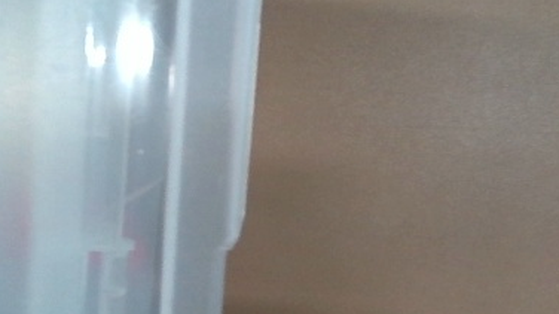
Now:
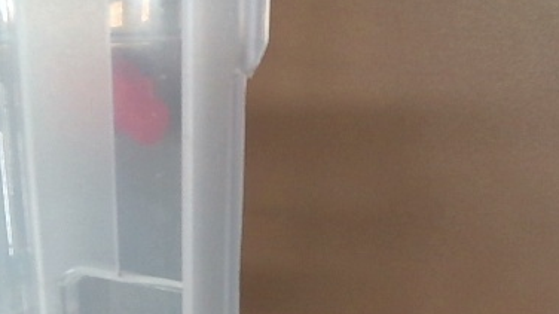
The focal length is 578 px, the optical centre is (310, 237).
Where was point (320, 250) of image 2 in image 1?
out of view
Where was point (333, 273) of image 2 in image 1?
out of view
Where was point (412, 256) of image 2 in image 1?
out of view
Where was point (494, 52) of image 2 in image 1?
[451, 220]
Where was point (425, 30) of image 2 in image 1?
[393, 196]
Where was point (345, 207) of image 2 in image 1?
out of view
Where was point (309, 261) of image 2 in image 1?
out of view
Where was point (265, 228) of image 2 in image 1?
out of view
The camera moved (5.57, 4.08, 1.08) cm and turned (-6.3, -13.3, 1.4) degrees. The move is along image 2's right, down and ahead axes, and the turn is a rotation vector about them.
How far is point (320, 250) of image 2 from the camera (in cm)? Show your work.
Match in image 1: out of view, so can't triangulate
Estimated depth ≈ 31.1 cm
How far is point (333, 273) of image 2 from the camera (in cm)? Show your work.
Match in image 1: out of view, so can't triangulate
Estimated depth ≈ 31.3 cm
